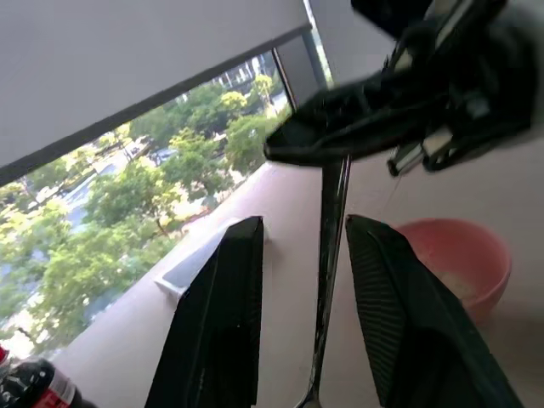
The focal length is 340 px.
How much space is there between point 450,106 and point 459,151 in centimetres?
1.6

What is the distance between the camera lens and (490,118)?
11.3 centimetres

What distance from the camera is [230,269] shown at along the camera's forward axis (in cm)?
7.0

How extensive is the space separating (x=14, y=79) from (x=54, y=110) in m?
0.062

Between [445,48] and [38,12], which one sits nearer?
[445,48]

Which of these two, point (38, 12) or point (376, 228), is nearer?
point (376, 228)

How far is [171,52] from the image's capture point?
0.656 meters

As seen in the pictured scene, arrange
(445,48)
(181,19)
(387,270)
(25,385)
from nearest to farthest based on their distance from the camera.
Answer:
(387,270) < (445,48) < (25,385) < (181,19)

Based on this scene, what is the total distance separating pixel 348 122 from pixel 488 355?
8.2cm

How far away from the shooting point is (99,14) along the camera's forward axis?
21.37 inches

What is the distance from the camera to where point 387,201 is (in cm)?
48.4

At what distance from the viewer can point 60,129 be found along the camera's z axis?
51.6 centimetres

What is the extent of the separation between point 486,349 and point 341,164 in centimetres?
7.0

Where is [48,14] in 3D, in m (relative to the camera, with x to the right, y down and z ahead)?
(-0.346, -0.286, 0.494)

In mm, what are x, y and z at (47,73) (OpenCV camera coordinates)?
(-353, -200, 500)

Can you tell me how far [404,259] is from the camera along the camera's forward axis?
7.2 cm

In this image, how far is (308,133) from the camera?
117 millimetres
